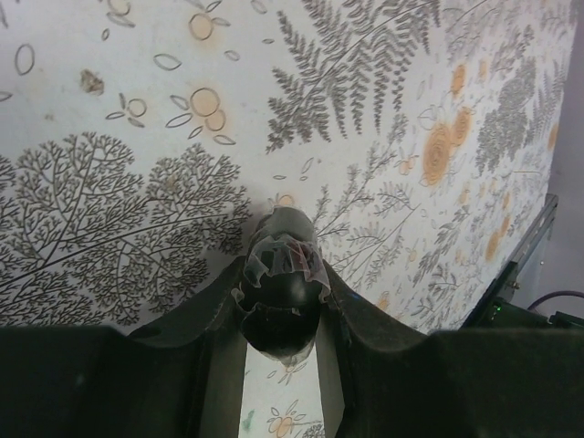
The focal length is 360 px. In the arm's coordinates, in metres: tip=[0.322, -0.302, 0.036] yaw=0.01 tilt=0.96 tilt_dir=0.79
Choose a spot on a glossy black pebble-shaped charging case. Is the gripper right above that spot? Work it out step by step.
Glossy black pebble-shaped charging case: pixel (281, 275)
Going straight down, the gripper lands at: (255, 255)
Gap right in the picture ≈ -0.035 m (measured parallel to the ground, though from here the point appears right of the landing spot)
Gap up in the picture ≈ 0.017 m (measured parallel to the ground, though from here the point appears below the landing spot)
Picture right, in the arm's axes = (cos(yaw), sin(yaw)) = (cos(0.01), sin(0.01)) = (1.000, 0.010)
Picture up, in the arm's axes = (-sin(yaw), cos(yaw)) = (-0.010, 1.000)
Move = gap right × picture right + gap up × picture up = -0.035 × (1.000, 0.010) + 0.017 × (-0.010, 1.000) = (-0.035, 0.017) m
Target = tip + move = (0.322, -0.302) + (-0.035, 0.017) = (0.287, -0.285) m
Length of the move = √((-0.035)² + 0.017²) = 0.039 m
Lined up (within 0.02 m)? 0.039 ≥ 0.02, so no
